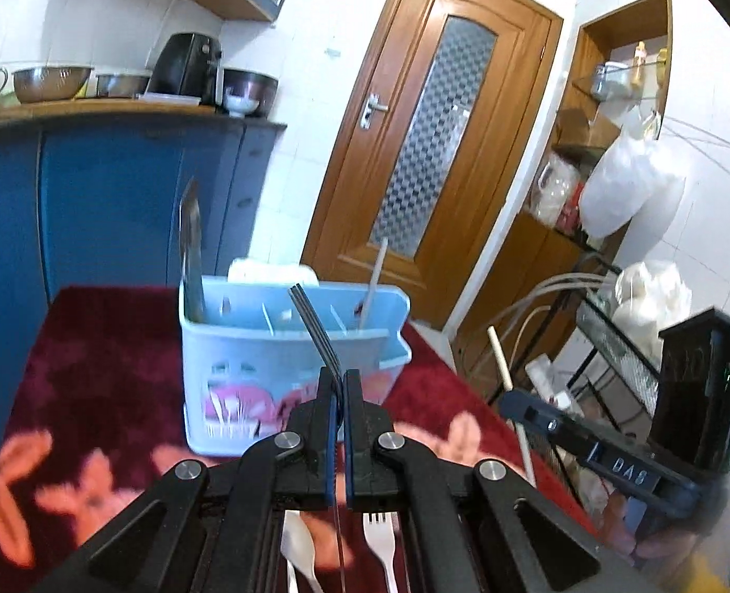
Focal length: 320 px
Input: The light-blue plastic caddy located at <292, 360> — depth? Tell me briefly.
Output: Roughly 21.0 cm from the viewpoint.
Input: In terms of depth, which comes first from the camera: point <298, 30> or the dark red cloth located at <100, 365>? Tell me briefly.
Output: The dark red cloth located at <100, 365>, it seems.
Input: What's the depth to the white plastic spoon located at <301, 554>? Tell me briefly.
Output: Depth: 17.6 cm.
Input: how far is the white plastic fork located at <383, 543> from the white plastic spoon located at <301, 554> in real life
Tell me briefly.
Output: Roughly 6.7 cm.
Input: How far does the metal knife located at <191, 255> lie from the point of view of this shot? Tell me briefly.
Output: Close to 19.1 cm.
Input: distance camera the white plastic fork located at <383, 543>
Tell me briefly.
Output: Close to 20.2 cm.
